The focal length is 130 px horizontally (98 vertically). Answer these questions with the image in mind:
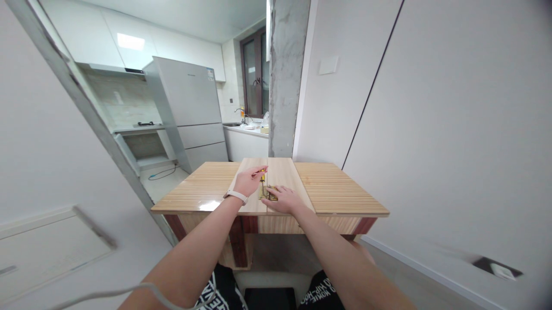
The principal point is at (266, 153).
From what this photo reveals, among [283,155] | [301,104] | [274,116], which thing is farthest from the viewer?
[283,155]

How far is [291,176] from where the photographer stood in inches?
27.49

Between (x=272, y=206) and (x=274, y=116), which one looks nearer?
(x=272, y=206)

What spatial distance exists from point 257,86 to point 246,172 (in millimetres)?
2069

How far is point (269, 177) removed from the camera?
0.689m

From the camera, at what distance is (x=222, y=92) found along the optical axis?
252.6 cm

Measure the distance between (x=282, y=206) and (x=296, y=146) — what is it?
0.726 metres

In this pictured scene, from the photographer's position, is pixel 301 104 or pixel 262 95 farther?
pixel 262 95

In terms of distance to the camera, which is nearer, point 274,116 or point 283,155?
point 274,116

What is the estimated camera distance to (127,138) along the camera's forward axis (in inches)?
104.51

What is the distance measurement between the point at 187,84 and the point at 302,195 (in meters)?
1.650

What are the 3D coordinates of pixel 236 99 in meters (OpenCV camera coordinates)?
(-0.519, -1.224, 2.307)

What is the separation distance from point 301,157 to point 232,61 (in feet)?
7.433

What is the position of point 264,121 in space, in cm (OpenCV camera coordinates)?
(-2.5, -51.2, 165.0)

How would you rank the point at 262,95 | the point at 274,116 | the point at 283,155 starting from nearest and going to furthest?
the point at 274,116 → the point at 283,155 → the point at 262,95

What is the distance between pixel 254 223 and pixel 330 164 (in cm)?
68.9

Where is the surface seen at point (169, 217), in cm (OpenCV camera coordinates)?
(-39.4, 34.3, 54.2)

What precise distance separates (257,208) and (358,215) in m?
0.378

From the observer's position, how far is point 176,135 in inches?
62.48

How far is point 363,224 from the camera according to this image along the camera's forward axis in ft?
1.744

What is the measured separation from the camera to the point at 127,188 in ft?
1.552

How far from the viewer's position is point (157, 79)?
3.939 feet

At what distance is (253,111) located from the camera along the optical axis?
2.325 metres
